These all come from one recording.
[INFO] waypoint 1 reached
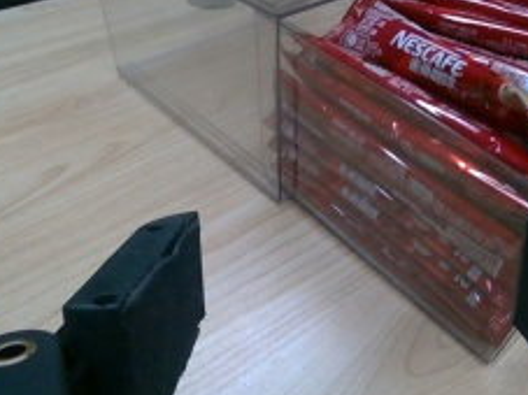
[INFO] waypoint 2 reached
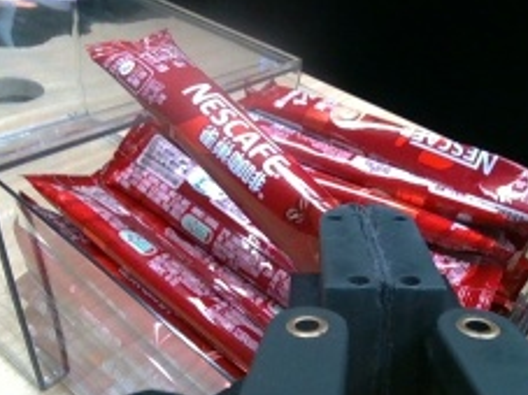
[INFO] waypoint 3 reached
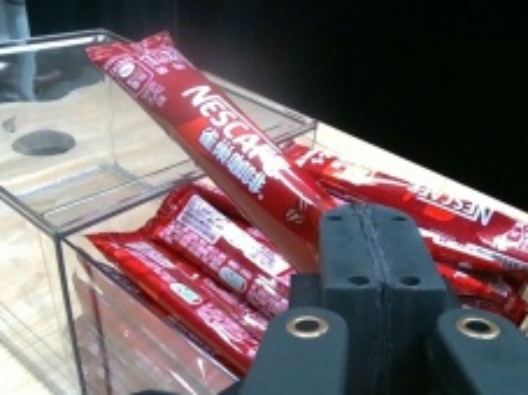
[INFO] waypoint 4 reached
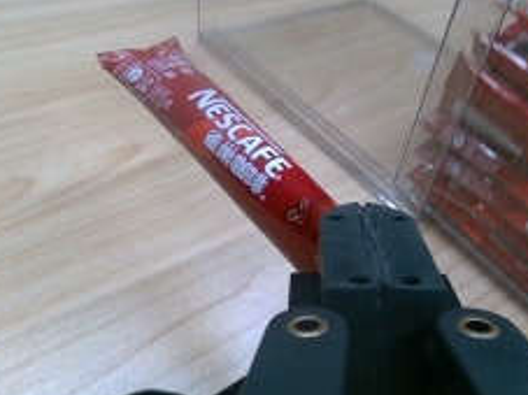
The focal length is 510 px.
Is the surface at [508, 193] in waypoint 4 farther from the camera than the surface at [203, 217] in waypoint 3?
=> No.
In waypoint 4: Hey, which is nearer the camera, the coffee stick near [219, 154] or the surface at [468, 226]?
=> coffee stick near [219, 154]
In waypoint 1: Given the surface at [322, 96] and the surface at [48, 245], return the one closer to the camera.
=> surface at [322, 96]
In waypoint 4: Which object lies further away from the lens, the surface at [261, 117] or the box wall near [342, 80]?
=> surface at [261, 117]
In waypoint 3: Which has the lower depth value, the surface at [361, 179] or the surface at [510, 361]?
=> surface at [510, 361]
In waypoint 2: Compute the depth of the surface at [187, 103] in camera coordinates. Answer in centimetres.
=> 13.9
